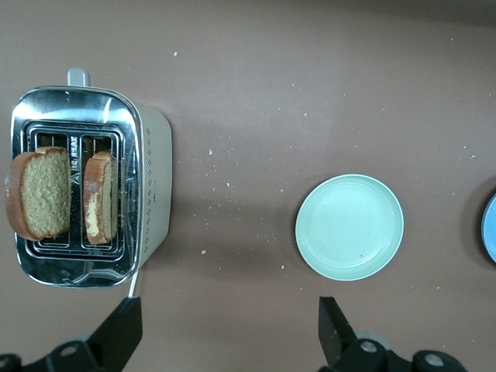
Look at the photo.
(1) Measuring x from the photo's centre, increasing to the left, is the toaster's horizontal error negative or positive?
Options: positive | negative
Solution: positive
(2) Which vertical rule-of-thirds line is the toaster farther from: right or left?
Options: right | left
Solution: right
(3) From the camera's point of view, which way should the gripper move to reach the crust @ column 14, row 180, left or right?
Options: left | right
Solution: left
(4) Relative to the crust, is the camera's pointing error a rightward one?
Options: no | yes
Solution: yes
